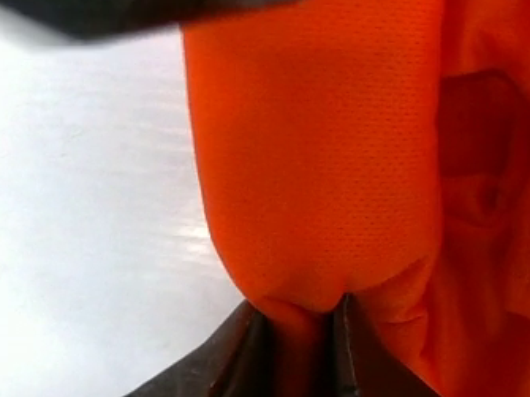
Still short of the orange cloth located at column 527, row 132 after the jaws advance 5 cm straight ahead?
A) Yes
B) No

B

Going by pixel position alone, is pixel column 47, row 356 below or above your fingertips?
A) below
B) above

A

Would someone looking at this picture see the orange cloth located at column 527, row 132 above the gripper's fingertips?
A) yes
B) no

A

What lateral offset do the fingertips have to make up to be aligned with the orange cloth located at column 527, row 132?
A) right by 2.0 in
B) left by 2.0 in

A

